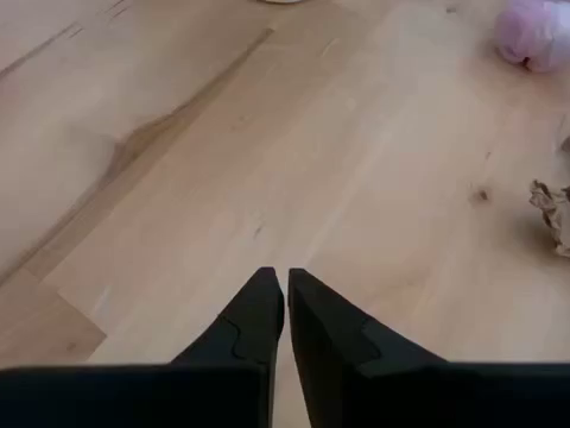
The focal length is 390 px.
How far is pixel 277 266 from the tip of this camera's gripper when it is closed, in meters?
0.04

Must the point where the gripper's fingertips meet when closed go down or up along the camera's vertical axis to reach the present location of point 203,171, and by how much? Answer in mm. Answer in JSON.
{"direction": "up", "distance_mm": 39}

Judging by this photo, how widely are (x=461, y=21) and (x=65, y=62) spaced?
23.1cm

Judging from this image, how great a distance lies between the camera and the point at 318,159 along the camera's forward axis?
0.598 ft

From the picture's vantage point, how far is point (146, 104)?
180 millimetres

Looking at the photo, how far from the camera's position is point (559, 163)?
0.21m

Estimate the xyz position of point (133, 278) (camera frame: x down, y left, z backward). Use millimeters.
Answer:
(25, 58, -142)

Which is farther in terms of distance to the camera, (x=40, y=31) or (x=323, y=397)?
(x=40, y=31)

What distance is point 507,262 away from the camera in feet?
0.57

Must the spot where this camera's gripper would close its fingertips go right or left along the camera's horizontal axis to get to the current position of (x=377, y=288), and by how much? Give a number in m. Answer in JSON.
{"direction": "right", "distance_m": 0.037}

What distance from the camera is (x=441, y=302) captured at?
160mm

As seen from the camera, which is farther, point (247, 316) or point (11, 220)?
point (11, 220)

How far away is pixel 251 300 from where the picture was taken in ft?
0.26

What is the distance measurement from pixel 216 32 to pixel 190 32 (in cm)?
1.4

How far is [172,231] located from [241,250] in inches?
1.15

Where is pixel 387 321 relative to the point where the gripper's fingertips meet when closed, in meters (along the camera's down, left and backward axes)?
(0.021, -0.040, -0.043)

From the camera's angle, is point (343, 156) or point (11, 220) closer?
point (11, 220)

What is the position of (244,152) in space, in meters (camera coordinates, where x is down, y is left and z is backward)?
(-0.028, 0.019, -0.177)

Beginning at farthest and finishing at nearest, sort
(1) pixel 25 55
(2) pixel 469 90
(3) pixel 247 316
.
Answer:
(2) pixel 469 90, (1) pixel 25 55, (3) pixel 247 316

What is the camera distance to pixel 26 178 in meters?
0.15

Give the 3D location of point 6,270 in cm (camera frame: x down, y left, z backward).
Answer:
(2.1, 10.5, -13.5)

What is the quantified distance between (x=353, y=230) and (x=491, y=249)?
2.43 inches

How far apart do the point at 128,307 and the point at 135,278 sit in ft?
0.04

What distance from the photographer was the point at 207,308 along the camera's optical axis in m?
0.14

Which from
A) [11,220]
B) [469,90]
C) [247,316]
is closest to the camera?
[247,316]

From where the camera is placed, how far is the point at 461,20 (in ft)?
0.81
